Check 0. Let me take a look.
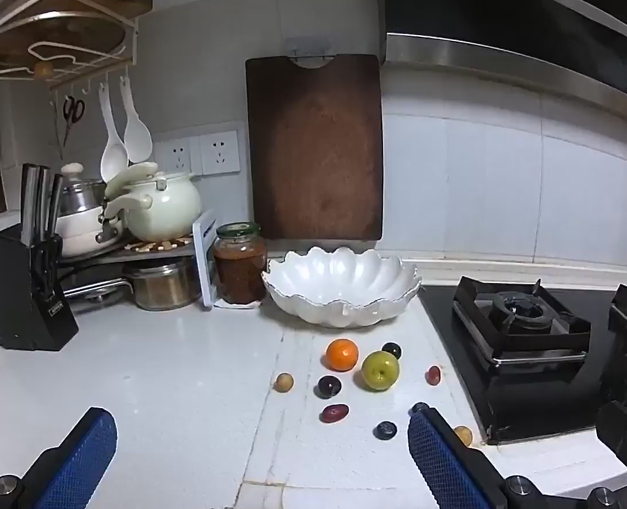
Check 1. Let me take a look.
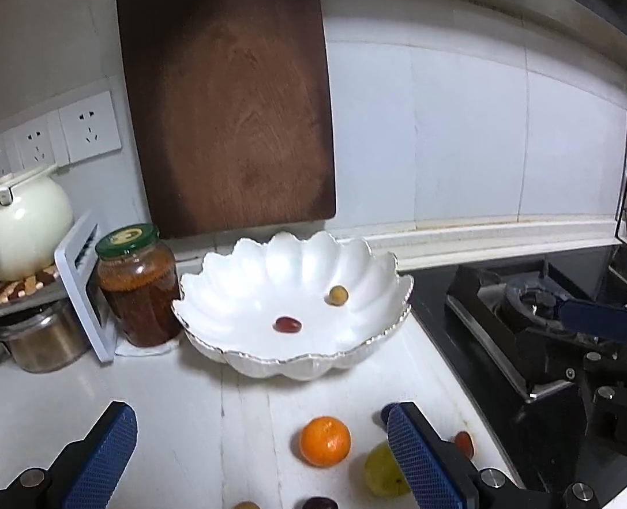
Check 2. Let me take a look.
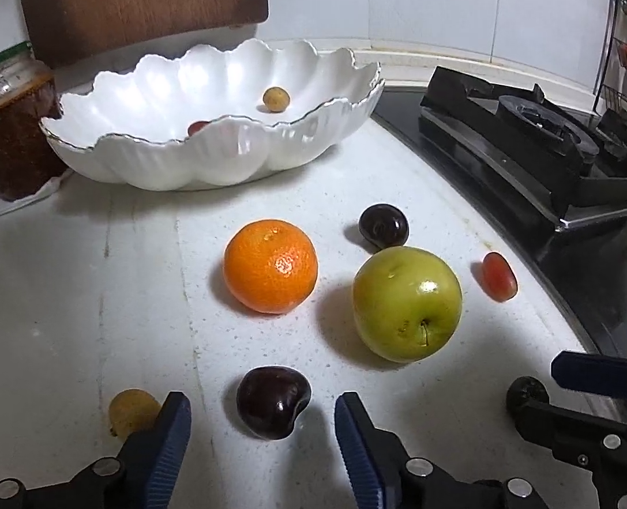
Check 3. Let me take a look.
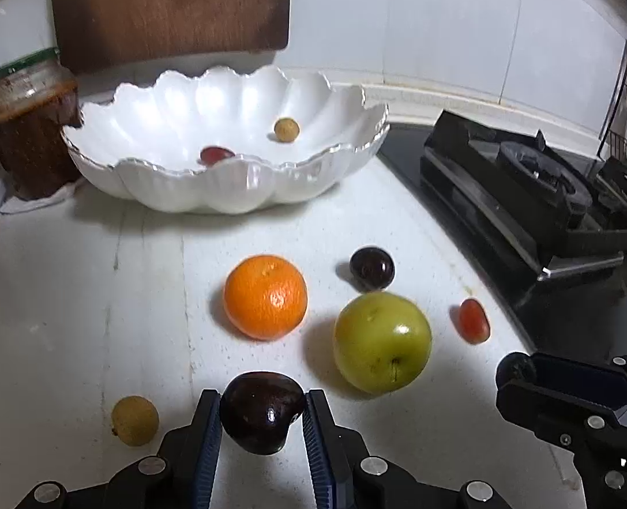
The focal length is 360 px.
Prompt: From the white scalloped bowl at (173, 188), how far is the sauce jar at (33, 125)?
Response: approx. 178 millimeters

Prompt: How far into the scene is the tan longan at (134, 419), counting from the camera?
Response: approx. 126 millimeters

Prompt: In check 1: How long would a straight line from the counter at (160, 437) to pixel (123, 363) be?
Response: approx. 142 millimeters

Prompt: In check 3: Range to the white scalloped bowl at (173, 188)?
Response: approx. 202 millimeters

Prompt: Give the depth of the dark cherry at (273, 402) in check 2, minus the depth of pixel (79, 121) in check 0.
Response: -503 millimeters

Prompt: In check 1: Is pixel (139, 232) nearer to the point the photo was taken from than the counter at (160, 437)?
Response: no

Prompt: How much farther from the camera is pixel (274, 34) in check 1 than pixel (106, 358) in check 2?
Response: 260 millimeters

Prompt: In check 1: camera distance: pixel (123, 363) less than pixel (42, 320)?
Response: no

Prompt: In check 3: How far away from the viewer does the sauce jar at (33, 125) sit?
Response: approx. 227 millimeters

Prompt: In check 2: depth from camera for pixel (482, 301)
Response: approx. 184 millimeters

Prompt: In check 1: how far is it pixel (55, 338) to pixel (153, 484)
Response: approx. 245 millimeters

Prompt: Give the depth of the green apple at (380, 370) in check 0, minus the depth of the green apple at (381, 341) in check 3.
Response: 261 millimeters

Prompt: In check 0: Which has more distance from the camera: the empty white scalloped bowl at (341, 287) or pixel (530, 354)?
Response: the empty white scalloped bowl at (341, 287)

